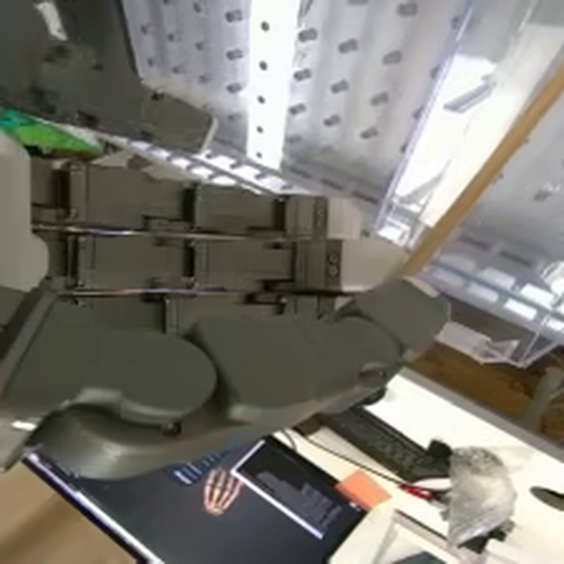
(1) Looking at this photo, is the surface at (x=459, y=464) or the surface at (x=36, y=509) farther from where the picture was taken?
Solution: the surface at (x=36, y=509)
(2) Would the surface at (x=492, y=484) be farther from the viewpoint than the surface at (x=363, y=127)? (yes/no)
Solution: yes
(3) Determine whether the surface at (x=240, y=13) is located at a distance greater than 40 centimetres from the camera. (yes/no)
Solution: no
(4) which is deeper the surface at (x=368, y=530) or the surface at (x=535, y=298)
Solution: the surface at (x=368, y=530)
